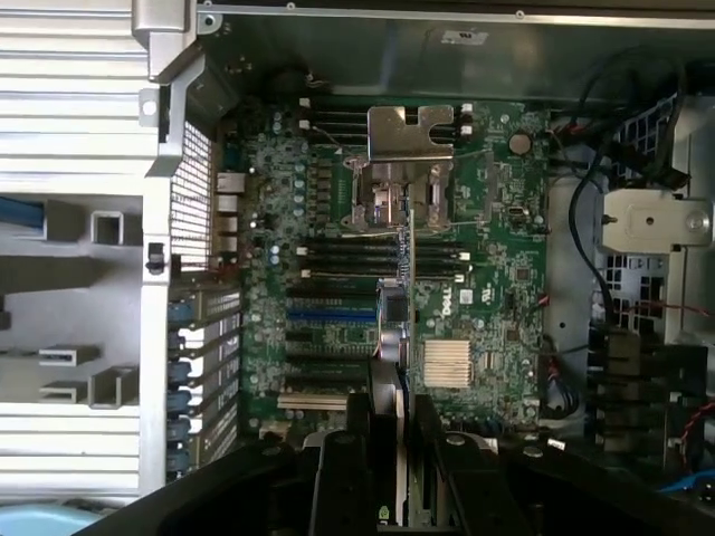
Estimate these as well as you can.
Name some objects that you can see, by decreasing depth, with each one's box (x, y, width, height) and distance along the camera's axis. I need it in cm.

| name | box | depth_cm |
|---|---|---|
| black cable | [549, 157, 63, 21] | 41.5 |
| red cable | [547, 357, 13, 24] | 40.9 |
| black cable | [561, 63, 97, 72] | 40.4 |
| black cable | [568, 147, 48, 178] | 38.9 |
| light blue plastic object | [168, 362, 23, 21] | 29.5 |
| light blue plastic object | [166, 391, 25, 22] | 29.5 |
| light blue plastic object | [168, 302, 26, 21] | 29.3 |

